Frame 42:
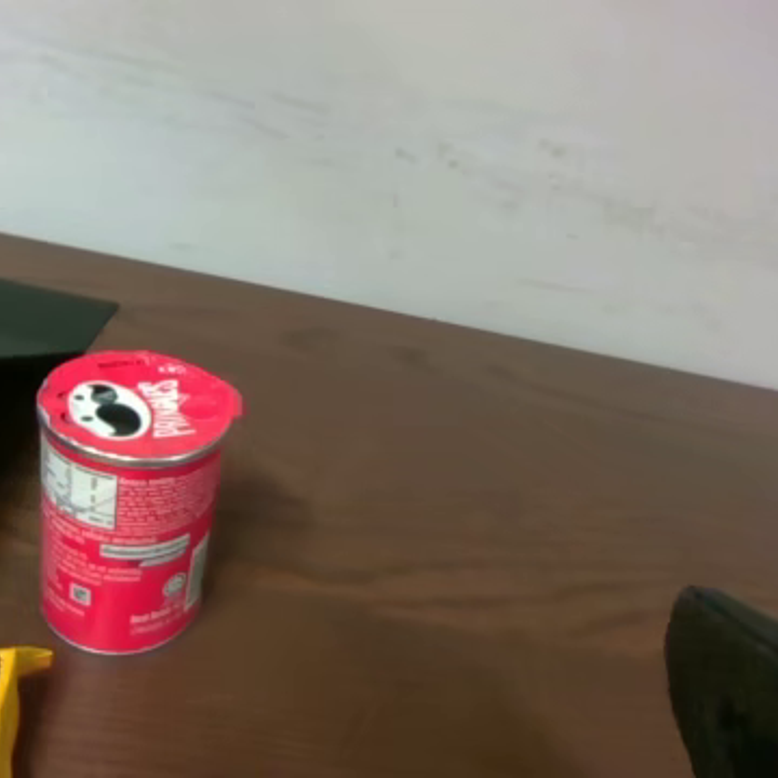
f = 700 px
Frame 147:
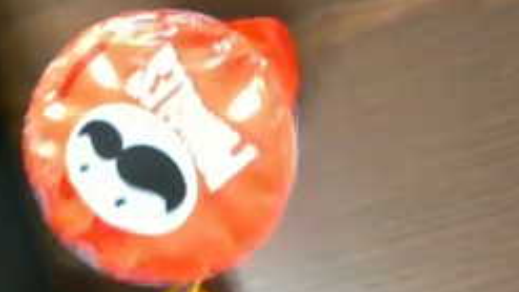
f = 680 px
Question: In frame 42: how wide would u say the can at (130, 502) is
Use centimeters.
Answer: 6.1

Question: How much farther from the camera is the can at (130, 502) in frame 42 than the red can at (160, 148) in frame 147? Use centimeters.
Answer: 6.0

